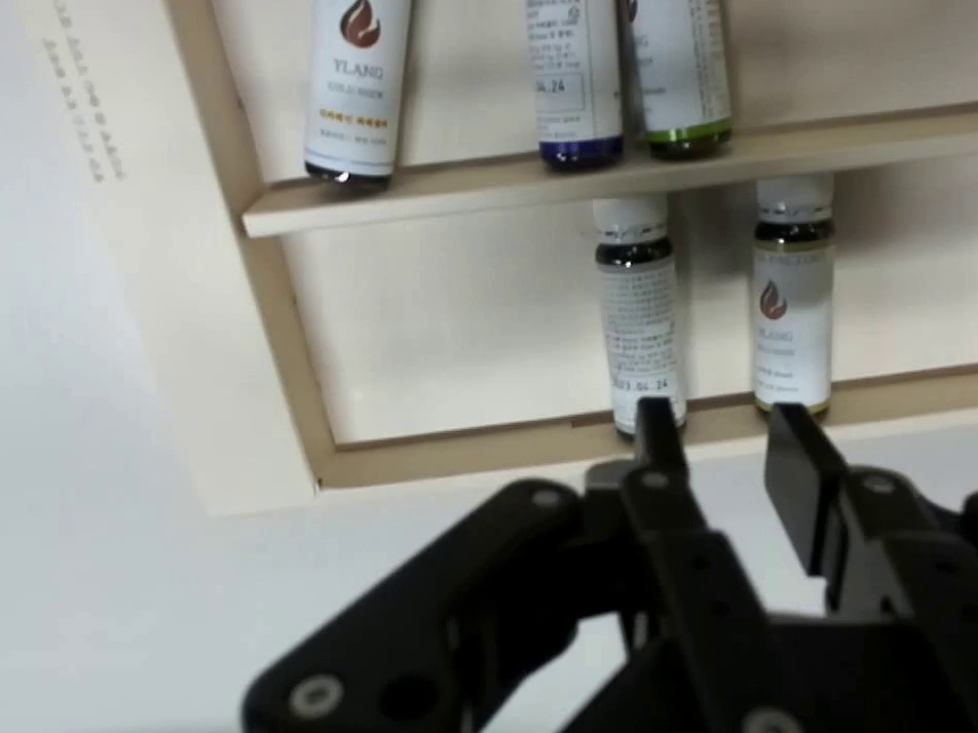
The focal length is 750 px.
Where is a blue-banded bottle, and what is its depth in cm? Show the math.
Location: (576, 66)
Edge pixels: (534, 83), (621, 77)
Apparent span = √((621 - 534)² + (83 - 77)²) = 87 px
Actual span ≈ 2.3 cm
Distance = focal length × actual span / apparent span = 750 × 2.3 / 87 = 19.8 cm
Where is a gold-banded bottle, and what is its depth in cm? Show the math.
Location: (796, 323)
Edge pixels: (751, 294), (832, 294)
Apparent span = 832 - 751 = 81 px
Actual span ≈ 2.4 cm
Distance = focal length × actual span / apparent span = 750 × 2.4 / 81 = 22.2 cm
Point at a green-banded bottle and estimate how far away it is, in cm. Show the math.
Location: (686, 72)
Edge pixels: (636, 77), (729, 70)
Apparent span = √((729 - 636)² + (77 - 70)²) = 93 px
Actual span ≈ 2.5 cm
Distance = focal length × actual span / apparent span = 750 × 2.5 / 93 = 20.2 cm
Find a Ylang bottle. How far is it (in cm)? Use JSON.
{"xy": [354, 86], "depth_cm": 19.7}
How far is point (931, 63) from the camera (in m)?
0.223
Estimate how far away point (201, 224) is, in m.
0.205
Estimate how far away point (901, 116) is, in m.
0.228
